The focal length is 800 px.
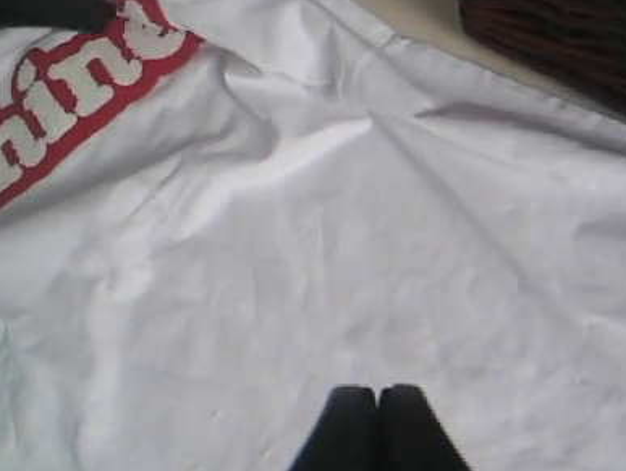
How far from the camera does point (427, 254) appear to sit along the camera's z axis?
39.4 centimetres

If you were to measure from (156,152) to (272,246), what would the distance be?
94 mm

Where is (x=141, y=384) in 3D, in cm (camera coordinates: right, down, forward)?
(-8.6, 7.5, 41.4)

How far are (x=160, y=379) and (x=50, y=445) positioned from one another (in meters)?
0.064

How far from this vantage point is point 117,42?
495mm

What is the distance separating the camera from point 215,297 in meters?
0.418

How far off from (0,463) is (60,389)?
47 millimetres

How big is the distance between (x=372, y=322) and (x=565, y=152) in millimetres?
127

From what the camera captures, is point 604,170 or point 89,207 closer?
point 604,170

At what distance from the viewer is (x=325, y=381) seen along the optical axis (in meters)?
0.390

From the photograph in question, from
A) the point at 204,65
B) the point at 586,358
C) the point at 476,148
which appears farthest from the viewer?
the point at 204,65

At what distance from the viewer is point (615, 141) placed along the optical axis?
38.1cm

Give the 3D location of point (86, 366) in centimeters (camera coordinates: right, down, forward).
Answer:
(-11.6, 6.7, 42.4)

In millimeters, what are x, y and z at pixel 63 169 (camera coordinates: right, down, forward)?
(-143, -38, 474)

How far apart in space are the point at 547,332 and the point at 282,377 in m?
0.130

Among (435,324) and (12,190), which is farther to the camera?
(12,190)

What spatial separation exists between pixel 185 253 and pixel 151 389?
0.235 feet

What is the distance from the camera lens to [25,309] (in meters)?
0.445

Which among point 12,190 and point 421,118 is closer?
point 421,118

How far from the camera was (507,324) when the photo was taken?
370 millimetres

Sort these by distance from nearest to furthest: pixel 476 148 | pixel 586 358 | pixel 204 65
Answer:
pixel 586 358
pixel 476 148
pixel 204 65

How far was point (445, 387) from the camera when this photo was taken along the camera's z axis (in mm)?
370

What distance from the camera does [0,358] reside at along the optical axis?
1.449 ft
